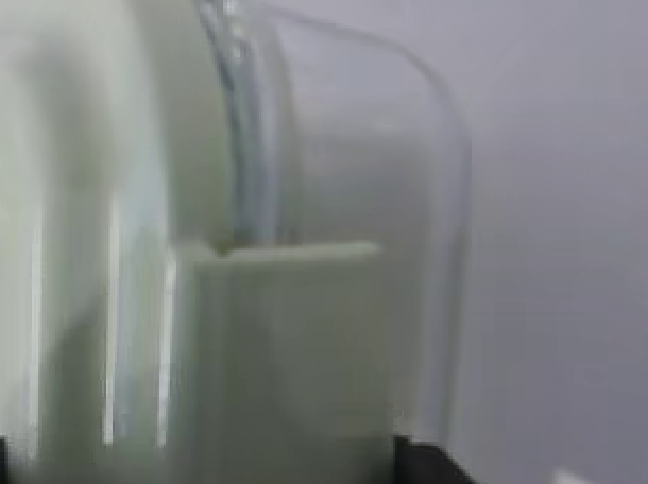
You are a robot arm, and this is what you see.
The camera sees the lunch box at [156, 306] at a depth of 94 mm.
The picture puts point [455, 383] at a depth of 147 mm.
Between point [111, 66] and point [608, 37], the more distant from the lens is point [608, 37].
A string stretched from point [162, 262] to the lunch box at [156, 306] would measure 4 mm.
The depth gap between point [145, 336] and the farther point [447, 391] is 51 mm.
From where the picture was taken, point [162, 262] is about 93 mm away.
